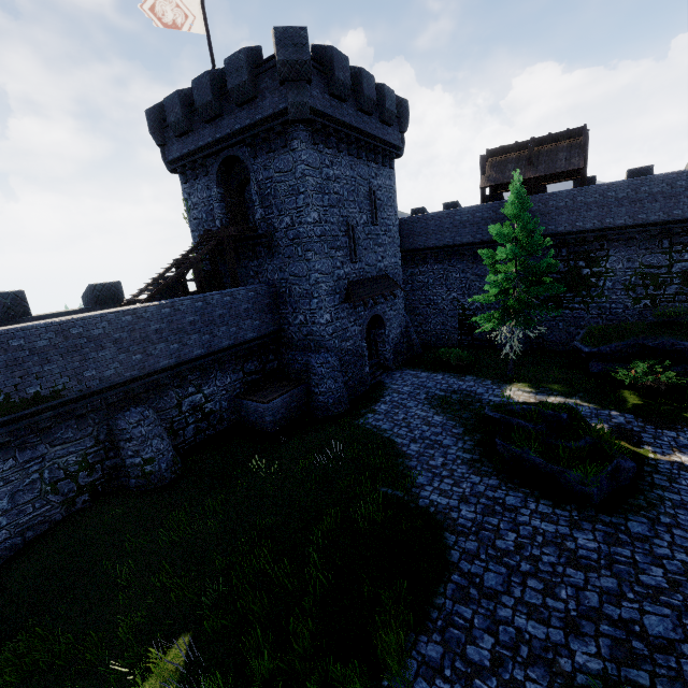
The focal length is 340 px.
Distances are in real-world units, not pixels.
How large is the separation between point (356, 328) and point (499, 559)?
13.6m

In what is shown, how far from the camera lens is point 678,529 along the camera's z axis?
8.27 meters

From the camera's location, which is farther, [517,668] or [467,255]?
[467,255]

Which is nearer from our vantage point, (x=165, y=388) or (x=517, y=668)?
(x=517, y=668)

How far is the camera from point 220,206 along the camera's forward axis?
19500mm

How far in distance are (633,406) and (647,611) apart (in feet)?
35.6

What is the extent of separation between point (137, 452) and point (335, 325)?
411 inches

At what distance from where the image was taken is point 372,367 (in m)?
23.1

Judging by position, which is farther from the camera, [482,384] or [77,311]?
[482,384]

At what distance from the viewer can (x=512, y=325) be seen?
18922mm

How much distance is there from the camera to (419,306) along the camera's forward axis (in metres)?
29.5

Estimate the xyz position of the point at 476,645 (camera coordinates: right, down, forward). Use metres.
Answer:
(2.56, 5.82, 6.64)

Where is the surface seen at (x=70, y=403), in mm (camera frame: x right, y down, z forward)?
(-9146, 1995, 11500)

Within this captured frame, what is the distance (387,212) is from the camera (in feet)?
74.0

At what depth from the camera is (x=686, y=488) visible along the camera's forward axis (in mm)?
9836

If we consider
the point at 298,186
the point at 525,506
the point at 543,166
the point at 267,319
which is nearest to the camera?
the point at 525,506

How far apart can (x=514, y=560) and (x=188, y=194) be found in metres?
23.2

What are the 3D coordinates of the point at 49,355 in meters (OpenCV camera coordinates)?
(-9.31, 0.36, 10.89)

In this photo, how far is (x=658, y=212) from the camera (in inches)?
770

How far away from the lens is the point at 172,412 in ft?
48.7

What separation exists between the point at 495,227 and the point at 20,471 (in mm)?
21665

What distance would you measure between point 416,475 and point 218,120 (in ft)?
61.6

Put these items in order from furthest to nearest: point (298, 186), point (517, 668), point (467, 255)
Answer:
point (467, 255) → point (298, 186) → point (517, 668)
